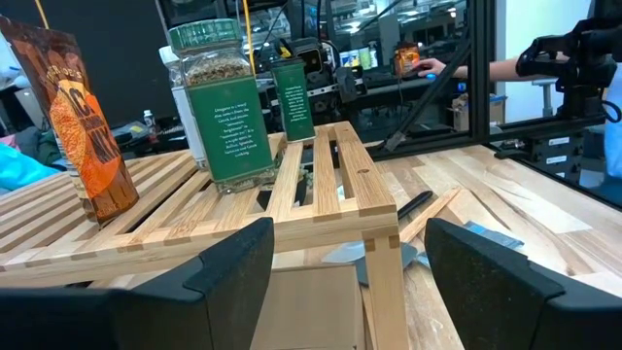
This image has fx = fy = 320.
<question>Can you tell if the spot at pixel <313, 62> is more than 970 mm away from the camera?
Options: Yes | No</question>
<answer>No</answer>
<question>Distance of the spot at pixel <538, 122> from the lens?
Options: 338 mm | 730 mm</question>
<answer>730 mm</answer>
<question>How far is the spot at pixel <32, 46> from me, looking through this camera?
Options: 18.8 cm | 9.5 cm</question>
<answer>18.8 cm</answer>
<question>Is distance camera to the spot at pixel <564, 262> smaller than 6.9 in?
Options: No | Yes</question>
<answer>No</answer>
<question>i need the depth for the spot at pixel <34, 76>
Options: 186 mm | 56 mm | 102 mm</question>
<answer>186 mm</answer>
